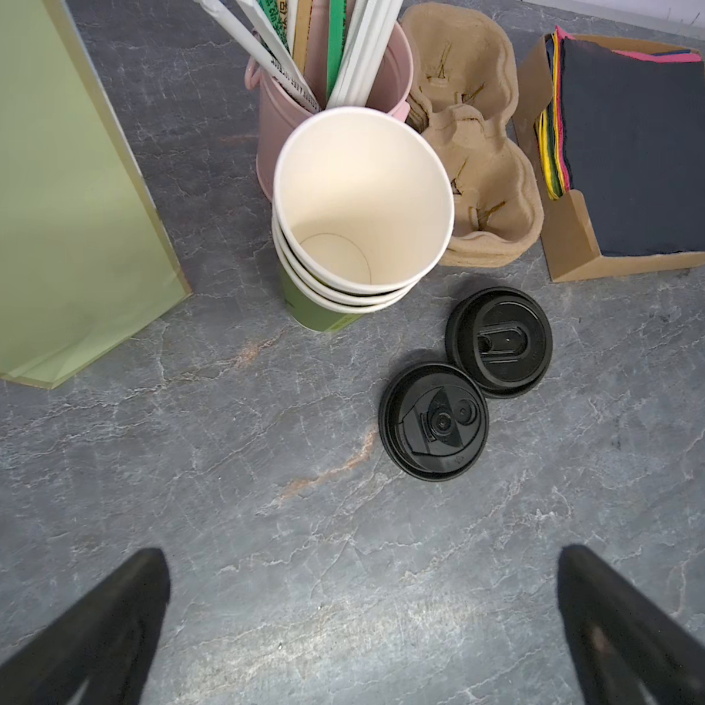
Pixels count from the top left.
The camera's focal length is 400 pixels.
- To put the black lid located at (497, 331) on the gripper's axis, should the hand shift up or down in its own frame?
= down
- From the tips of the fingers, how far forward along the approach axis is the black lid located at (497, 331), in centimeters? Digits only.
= 23.5
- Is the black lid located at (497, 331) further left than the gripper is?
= No
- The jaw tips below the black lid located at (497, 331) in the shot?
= Yes
